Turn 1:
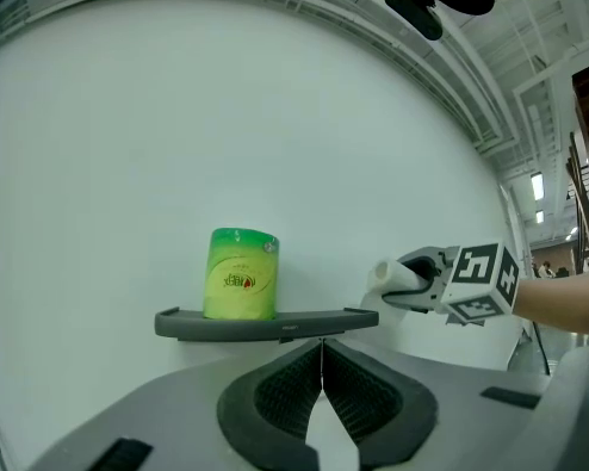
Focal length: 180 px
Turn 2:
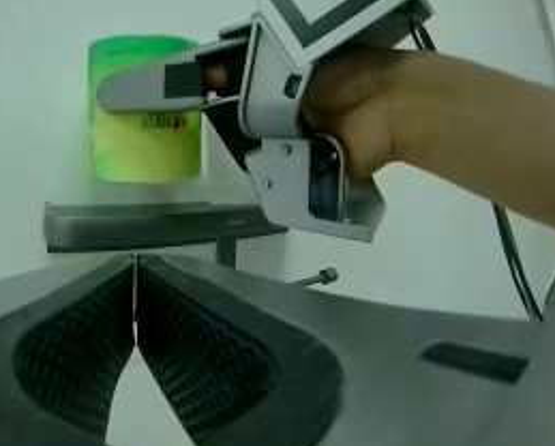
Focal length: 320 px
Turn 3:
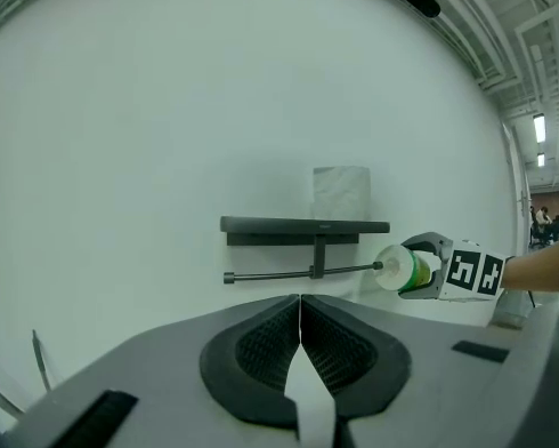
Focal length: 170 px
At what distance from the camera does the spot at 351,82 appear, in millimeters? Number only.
354
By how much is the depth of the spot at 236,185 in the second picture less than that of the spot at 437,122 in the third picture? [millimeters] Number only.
68
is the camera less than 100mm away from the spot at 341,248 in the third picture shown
No.
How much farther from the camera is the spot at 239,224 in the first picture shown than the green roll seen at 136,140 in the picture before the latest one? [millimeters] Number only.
103
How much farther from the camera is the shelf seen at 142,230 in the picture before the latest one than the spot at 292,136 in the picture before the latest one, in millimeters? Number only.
53
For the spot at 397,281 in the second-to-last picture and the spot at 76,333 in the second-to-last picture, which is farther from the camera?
spot at 397,281 in the second-to-last picture
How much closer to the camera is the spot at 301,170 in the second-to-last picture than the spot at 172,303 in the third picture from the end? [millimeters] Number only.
52
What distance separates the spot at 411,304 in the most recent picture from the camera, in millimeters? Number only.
421
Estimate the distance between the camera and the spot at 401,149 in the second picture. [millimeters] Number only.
180
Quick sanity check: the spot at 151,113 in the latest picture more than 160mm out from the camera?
Yes.
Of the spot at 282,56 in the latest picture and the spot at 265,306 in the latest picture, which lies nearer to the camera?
spot at 265,306 in the latest picture
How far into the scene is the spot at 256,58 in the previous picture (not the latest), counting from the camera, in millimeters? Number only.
145
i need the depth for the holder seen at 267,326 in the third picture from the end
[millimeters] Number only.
179
